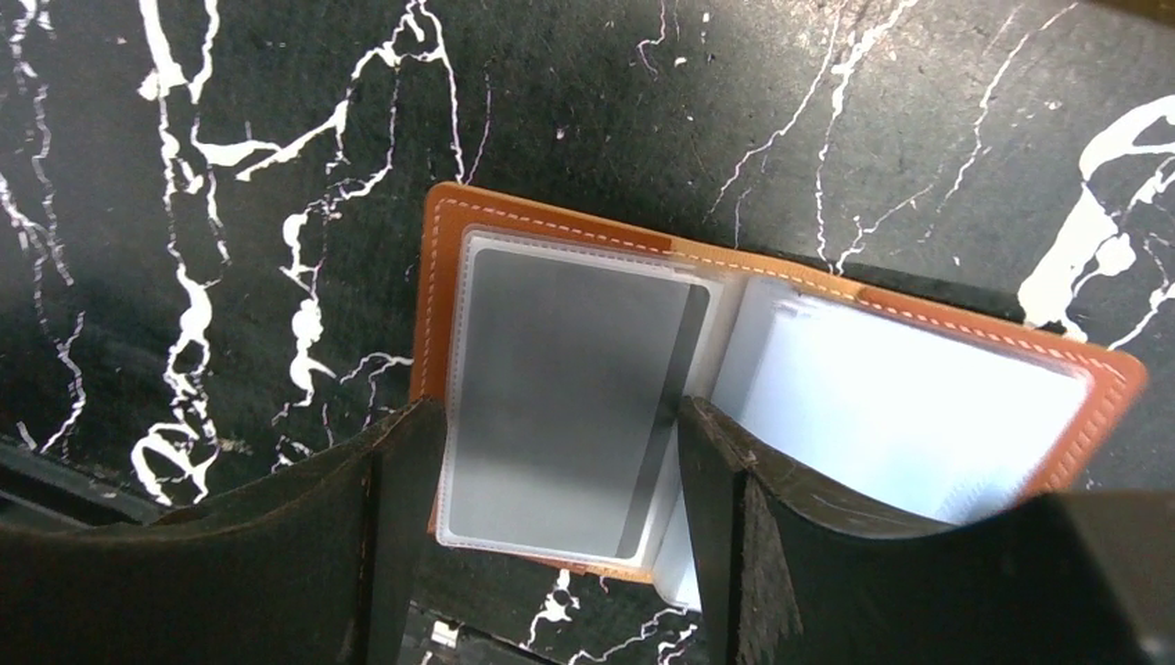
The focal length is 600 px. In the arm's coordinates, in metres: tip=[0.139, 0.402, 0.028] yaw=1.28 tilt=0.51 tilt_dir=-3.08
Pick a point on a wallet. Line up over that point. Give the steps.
Wallet: at (593, 317)
Spot straight below the gripper: (558, 405)
Gap right in the picture ≈ 0.007 m
Gap up in the picture ≈ 0.024 m
Picture right, in the arm's axes = (cos(yaw), sin(yaw)) = (cos(1.28), sin(1.28)) = (0.287, 0.958)
Picture up, in the arm's axes = (-sin(yaw), cos(yaw)) = (-0.958, 0.287)
Move = gap right × picture right + gap up × picture up = 0.007 × (0.287, 0.958) + 0.024 × (-0.958, 0.287) = (-0.021, 0.014) m
Target = tip + move = (0.139, 0.402) + (-0.021, 0.014) = (0.118, 0.416) m
Distance to move = √((-0.021)² + 0.014²) = 0.025 m
Lined up already (within 0.02 m)? 0.025 ≥ 0.02, so no
